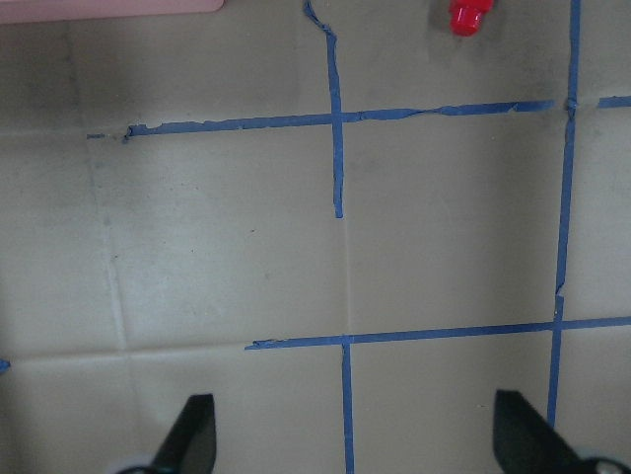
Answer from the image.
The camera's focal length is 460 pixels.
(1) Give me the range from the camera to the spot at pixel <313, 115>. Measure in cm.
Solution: approx. 46.1 cm
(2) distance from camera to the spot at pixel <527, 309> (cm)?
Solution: approx. 51.0 cm
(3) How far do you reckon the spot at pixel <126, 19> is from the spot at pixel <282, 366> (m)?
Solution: approx. 0.391 m
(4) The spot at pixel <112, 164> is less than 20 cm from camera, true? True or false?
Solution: false
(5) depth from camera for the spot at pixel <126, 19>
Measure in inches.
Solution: approx. 17.3 in
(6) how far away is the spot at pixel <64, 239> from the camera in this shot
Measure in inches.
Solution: approx. 19.0 in
